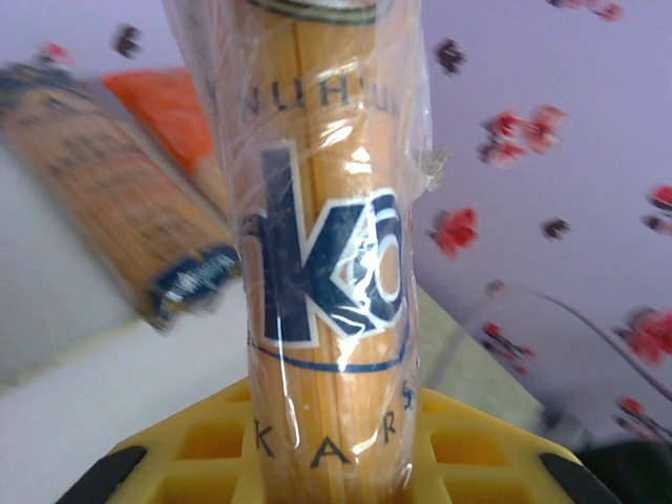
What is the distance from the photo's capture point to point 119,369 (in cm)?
50.7

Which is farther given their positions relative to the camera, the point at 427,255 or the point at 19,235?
the point at 427,255

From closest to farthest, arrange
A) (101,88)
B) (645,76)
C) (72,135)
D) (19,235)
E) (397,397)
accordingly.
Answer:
1. (397,397)
2. (19,235)
3. (72,135)
4. (101,88)
5. (645,76)

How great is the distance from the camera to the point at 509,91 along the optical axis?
0.644m

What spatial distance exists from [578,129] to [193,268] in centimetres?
58.8

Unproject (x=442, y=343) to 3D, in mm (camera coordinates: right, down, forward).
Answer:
(201, 174, 776)

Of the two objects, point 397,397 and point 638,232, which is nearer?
point 397,397

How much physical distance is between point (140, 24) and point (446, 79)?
48.0 centimetres

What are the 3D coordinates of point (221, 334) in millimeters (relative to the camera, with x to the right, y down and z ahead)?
(-162, 116, 580)

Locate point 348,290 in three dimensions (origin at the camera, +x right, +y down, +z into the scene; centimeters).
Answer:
(0.2, 0.5, 5.7)

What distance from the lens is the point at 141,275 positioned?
0.825 feet

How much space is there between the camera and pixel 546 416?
761 millimetres

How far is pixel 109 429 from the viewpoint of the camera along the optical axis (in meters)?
0.460

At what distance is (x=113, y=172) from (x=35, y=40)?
0.318 metres

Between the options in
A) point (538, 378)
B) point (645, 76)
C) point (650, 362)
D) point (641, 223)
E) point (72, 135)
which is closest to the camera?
point (72, 135)

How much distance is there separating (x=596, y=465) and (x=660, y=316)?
449 millimetres

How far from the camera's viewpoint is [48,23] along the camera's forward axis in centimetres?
46.3

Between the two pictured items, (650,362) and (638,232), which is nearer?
(638,232)

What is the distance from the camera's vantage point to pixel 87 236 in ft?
0.886

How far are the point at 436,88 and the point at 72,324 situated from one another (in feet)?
2.216

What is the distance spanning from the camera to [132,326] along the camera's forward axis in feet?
0.853

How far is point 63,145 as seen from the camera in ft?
0.961

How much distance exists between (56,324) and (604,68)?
676 millimetres
